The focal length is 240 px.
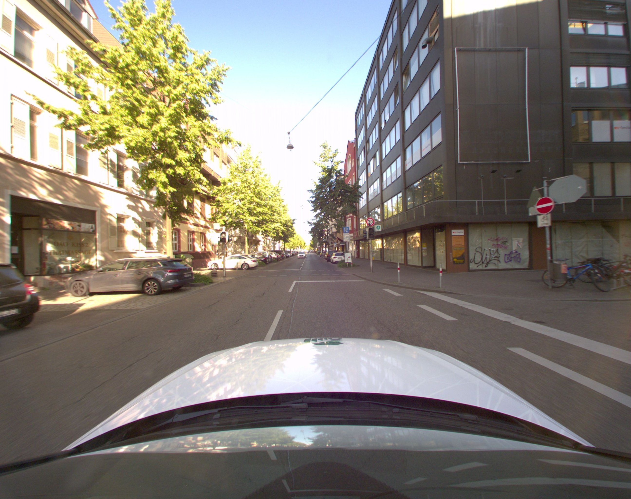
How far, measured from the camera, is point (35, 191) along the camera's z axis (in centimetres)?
1042

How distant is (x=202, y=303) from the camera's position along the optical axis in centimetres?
739

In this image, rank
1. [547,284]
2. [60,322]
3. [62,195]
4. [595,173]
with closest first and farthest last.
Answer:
[60,322], [547,284], [62,195], [595,173]

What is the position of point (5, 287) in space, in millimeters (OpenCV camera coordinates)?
(-6336, 780, 4753)

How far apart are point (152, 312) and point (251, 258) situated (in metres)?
16.1

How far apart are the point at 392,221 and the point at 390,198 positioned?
225cm

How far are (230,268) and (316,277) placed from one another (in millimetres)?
12834

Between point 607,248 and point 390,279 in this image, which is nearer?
point 390,279

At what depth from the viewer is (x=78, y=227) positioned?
12.4 m

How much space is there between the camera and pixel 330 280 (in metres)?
12.7

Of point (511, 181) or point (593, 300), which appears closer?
point (593, 300)

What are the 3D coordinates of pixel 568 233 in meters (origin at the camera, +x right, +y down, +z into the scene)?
(14.26, -0.83, 13.53)

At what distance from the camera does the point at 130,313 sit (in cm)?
627

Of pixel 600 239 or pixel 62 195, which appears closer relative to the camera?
pixel 62 195

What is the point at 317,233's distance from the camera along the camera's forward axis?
4729cm

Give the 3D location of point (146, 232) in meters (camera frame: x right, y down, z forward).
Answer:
(-13.29, -1.21, 18.10)

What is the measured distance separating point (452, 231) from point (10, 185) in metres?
20.3

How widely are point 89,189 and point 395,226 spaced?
19.0 metres

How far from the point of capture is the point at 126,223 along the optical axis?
61.3ft

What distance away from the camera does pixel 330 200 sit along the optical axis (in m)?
24.6

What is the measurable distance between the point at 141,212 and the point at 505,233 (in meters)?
23.7

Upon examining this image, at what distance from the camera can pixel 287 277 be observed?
1480 cm

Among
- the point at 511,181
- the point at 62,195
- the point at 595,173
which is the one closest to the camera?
the point at 62,195
